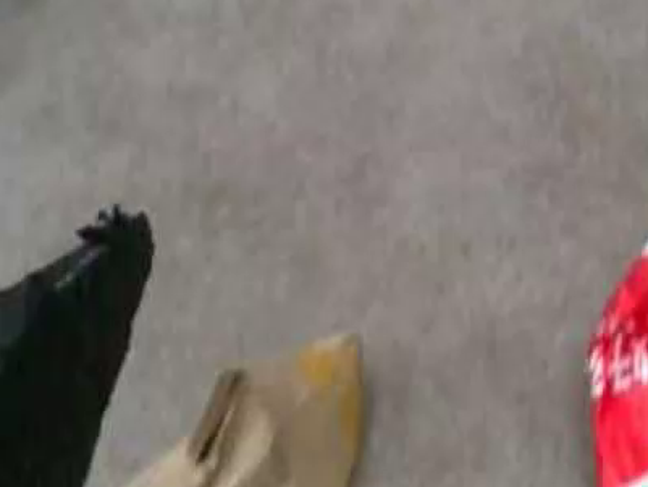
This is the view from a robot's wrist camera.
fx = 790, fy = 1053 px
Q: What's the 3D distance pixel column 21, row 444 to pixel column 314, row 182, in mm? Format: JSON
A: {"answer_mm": 421}
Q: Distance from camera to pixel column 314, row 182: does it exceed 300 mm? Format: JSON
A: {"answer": true}
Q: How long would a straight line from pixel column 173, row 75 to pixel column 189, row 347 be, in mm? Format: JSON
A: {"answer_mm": 228}
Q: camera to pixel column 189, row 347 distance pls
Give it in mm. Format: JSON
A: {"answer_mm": 469}
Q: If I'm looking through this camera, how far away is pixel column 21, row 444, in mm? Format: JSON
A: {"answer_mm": 91}
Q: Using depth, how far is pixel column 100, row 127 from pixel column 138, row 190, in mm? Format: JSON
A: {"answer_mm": 86}
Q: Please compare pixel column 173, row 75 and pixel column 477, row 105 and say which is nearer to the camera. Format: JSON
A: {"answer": "pixel column 477, row 105"}
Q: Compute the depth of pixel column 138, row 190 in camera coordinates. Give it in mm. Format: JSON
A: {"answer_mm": 572}
